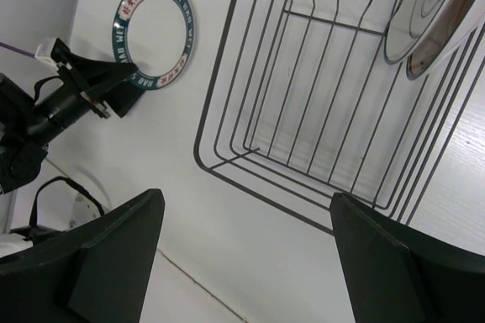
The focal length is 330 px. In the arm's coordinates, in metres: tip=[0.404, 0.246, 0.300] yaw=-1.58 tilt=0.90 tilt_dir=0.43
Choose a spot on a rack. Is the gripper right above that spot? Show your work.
Rack: at (308, 118)
Where the gripper would land: (359, 153)
Gap right in the picture ≈ -0.067 m
Gap up in the picture ≈ 0.045 m
Picture right, in the arm's axes = (cos(yaw), sin(yaw)) = (cos(-1.58), sin(-1.58)) = (-0.009, -1.000)
Picture up, in the arm's axes = (-sin(yaw), cos(yaw)) = (1.000, -0.009)
Move = gap right × picture right + gap up × picture up = -0.067 × (-0.009, -1.000) + 0.045 × (1.000, -0.009) = (0.046, 0.067) m
Goal = tip + move = (0.404, 0.246) + (0.046, 0.067) = (0.450, 0.313) m
Length of the move = √(0.046² + 0.067²) = 0.081 m
Lined up (within 0.02 m)? 0.081 ≥ 0.02, so no
